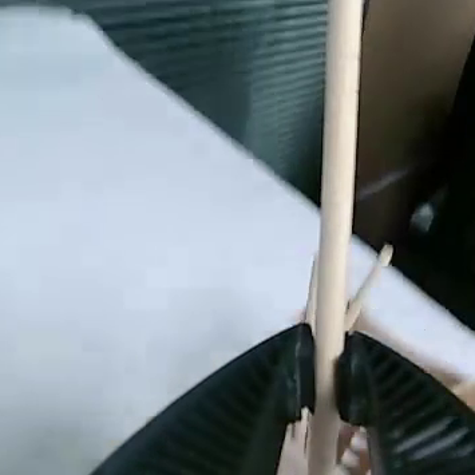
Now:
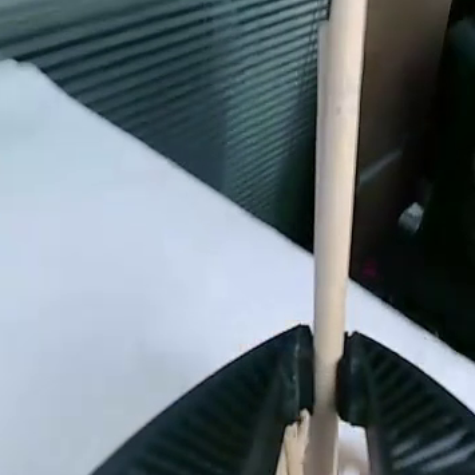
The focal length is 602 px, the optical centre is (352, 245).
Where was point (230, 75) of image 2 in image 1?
[263, 65]
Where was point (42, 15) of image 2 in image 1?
out of view
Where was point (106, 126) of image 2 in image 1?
[153, 86]
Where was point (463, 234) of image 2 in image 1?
[470, 238]
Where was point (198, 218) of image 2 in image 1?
[228, 179]
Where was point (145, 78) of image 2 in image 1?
[179, 56]
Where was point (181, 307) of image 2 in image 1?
[207, 253]
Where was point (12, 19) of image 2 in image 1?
out of view
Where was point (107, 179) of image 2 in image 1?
[146, 132]
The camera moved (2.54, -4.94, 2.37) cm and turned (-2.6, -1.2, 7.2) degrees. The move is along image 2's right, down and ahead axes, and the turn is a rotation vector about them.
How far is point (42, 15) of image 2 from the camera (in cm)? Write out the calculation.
Same point in image 1: out of view, so can't triangulate
Estimated depth ~ 72.5 cm
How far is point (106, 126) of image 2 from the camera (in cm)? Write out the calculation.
Same point in image 1: (153, 86)
Lens distortion: small
With the camera's turn undone = (153, 86) rotated by (2.6, 1.2, -7.2) degrees = (144, 83)
Disparity in y = 83 - 126 = -43 px
Pixels from centre = 83 - 245 = -162 px
Depth = (focal length * move down - pixels from centre * move ahead) / disparity = (602 * (-4.94) - (-162) * 2.37) / (-43) = (-2973.88 - (-383.94)) / (-43) = -2589.94 / (-43) = 60.2 cm
